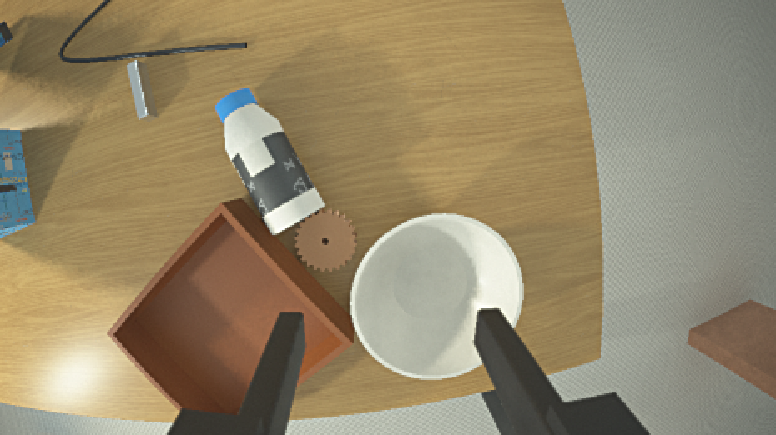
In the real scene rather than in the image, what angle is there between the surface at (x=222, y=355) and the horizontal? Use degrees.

0°

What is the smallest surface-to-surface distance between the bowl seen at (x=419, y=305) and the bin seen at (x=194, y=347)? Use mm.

7 millimetres

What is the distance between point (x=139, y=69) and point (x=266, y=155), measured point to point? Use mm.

153 millimetres

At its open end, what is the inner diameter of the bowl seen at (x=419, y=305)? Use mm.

119 millimetres

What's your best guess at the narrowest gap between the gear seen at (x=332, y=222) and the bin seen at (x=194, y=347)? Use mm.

6 millimetres

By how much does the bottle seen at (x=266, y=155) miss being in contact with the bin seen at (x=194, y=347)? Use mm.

7 millimetres

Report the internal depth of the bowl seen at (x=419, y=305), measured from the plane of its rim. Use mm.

44 millimetres

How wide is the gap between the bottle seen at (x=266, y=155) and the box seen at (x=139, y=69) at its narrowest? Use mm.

66 millimetres

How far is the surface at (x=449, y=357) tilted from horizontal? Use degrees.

63°

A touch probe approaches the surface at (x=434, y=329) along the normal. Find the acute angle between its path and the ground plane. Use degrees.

46°

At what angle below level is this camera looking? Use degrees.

83°

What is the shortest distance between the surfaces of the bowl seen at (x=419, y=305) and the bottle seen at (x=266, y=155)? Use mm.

45 millimetres

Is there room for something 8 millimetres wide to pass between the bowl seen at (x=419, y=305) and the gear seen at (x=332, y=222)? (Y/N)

Y

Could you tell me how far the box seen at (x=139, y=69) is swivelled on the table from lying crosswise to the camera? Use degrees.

73°

